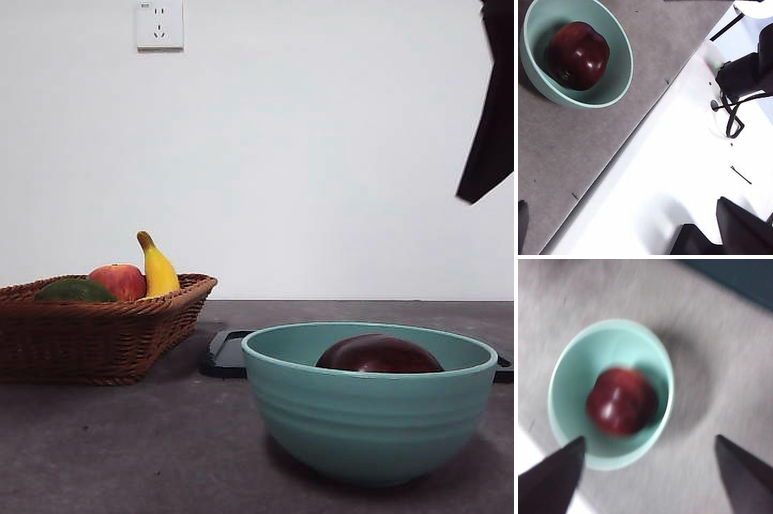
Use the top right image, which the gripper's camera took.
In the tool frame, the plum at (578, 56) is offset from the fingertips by 45 mm to the left, 33 mm up and 208 mm forward.
